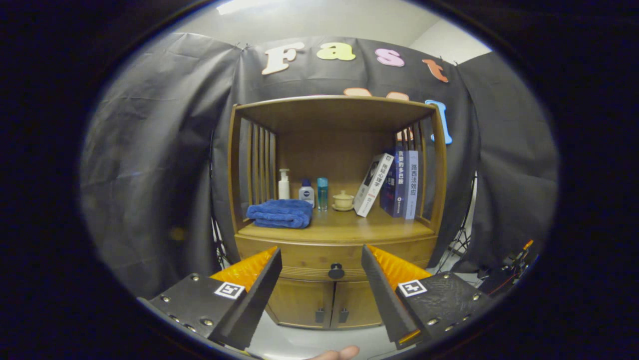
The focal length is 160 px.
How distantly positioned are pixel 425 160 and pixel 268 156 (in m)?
0.552

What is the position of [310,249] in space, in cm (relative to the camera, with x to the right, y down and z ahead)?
(-2.9, 16.9, 36.0)

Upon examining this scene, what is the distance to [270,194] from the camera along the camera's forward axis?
66.1cm

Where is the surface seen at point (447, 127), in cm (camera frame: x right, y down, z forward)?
(71.0, -38.6, 67.3)

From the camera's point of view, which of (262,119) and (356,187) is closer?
(262,119)

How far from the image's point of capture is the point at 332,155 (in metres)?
0.694

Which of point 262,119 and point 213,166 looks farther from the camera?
point 213,166

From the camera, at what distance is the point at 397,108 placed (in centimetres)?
37.3

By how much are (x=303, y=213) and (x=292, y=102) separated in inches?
13.63

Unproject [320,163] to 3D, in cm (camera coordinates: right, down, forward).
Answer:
(-0.8, -11.4, 70.0)

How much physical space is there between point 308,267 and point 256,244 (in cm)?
14.8

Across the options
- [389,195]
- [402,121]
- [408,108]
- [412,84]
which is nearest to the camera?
[408,108]

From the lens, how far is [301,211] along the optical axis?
1.450 ft

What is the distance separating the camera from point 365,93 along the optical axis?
0.685 meters

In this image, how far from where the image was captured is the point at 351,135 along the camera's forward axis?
68.0 cm

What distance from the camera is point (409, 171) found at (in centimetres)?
46.9

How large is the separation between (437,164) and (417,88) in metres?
0.696

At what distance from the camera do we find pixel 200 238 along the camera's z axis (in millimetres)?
640

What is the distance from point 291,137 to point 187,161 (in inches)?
20.89

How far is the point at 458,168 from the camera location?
0.700m

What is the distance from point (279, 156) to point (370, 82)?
657mm

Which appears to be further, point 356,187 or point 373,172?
point 356,187

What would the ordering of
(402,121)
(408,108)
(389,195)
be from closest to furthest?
1. (408,108)
2. (402,121)
3. (389,195)
